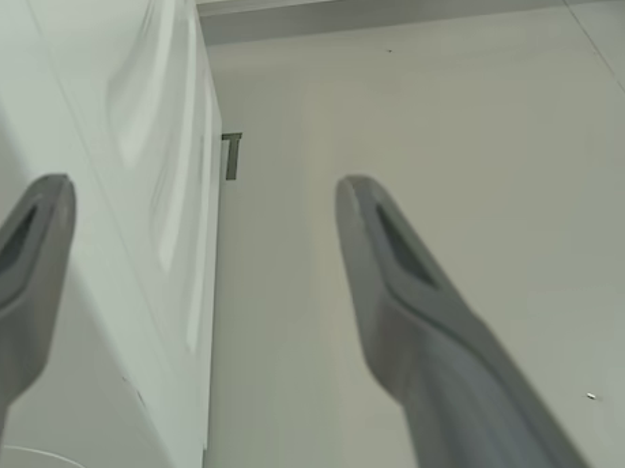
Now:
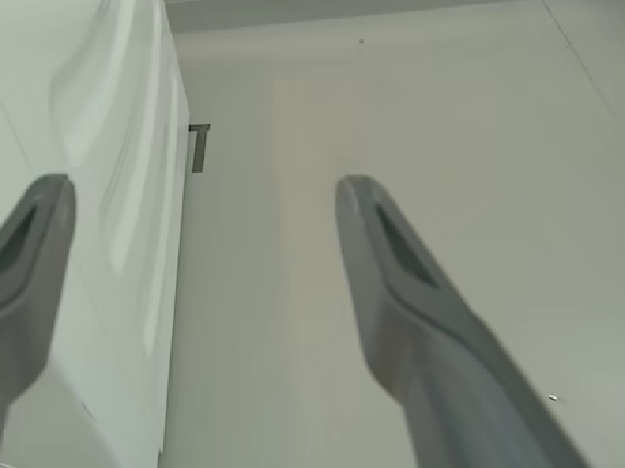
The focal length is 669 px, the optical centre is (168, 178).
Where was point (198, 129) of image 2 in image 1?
[230, 138]
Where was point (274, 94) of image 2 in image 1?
[304, 103]
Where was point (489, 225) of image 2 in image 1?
[522, 228]
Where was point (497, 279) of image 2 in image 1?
[532, 281]
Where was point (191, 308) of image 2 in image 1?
[228, 311]
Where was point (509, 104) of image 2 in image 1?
[539, 110]
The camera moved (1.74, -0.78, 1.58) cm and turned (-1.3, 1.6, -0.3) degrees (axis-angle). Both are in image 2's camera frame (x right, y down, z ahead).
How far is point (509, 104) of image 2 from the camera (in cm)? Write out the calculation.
Same point in image 1: (539, 110)
Lens distortion: small
With the camera's turn undone = (539, 110) rotated by (1.3, -1.6, 0.3) degrees = (516, 98)
Disparity in x = 516 - 509 = 7 px, too small to triangulate
Depth by eye ~ 72.9 cm
